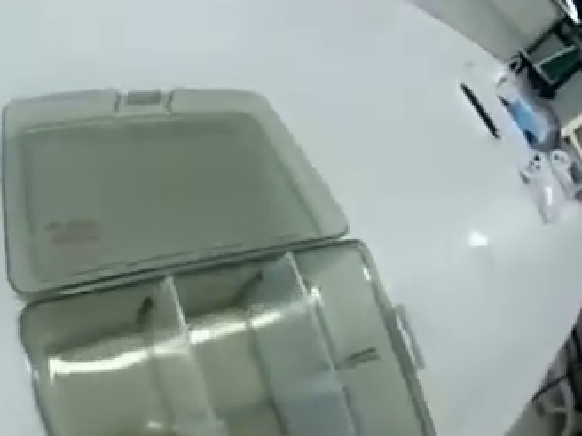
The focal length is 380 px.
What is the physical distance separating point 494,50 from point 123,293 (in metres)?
1.600

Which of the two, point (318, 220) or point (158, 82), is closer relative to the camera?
point (318, 220)

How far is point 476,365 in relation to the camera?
0.278 m

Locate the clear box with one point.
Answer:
[353,334]

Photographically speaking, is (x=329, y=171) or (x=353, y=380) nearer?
(x=353, y=380)

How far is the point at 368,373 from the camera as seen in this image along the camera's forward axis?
0.189 metres

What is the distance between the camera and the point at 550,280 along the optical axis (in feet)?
1.571

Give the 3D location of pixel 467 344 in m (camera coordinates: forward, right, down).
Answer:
(0.282, 0.154, 0.099)

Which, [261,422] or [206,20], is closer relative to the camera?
[261,422]

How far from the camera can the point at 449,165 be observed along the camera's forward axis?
0.414 m

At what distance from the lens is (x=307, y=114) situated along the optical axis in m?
0.308

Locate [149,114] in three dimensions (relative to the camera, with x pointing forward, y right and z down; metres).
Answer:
(0.203, -0.079, -0.063)

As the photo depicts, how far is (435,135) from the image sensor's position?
435 millimetres

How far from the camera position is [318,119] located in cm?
31.2

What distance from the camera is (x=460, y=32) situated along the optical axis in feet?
3.552

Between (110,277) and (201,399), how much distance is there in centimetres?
5.6

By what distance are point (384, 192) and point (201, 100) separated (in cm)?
16.6

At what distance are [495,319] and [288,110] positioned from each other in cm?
27.5
